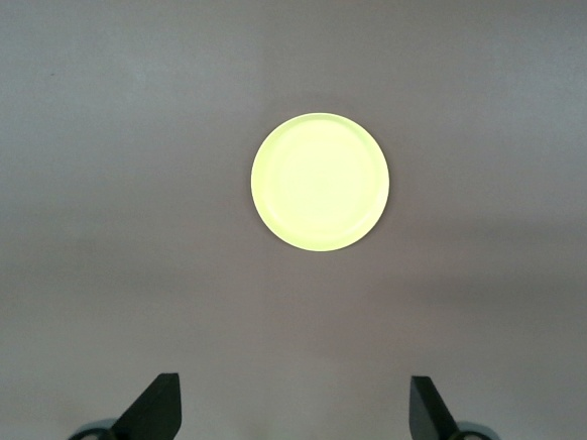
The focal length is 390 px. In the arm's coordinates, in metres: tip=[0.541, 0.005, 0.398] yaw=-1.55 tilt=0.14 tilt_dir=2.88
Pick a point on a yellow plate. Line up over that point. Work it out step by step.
Yellow plate: at (319, 174)
Where the gripper would land: (325, 216)
Offset right in the picture ≈ -0.008 m
Offset up in the picture ≈ 0.058 m
Picture right, in the arm's axes = (cos(yaw), sin(yaw)) = (cos(-1.55), sin(-1.55)) = (0.021, -1.000)
Picture up, in the arm's axes = (-sin(yaw), cos(yaw)) = (1.000, 0.021)
Move = offset right × picture right + offset up × picture up = -0.008 × (0.021, -1.000) + 0.058 × (1.000, 0.021) = (0.058, 0.009) m
Goal = tip + move = (0.541, 0.005) + (0.058, 0.009) = (0.599, 0.014) m
Length of the move = √(0.058² + 0.009²) = 0.059 m
Lined up before the move (within 0.02 m)? 0.059 ≥ 0.02, so no
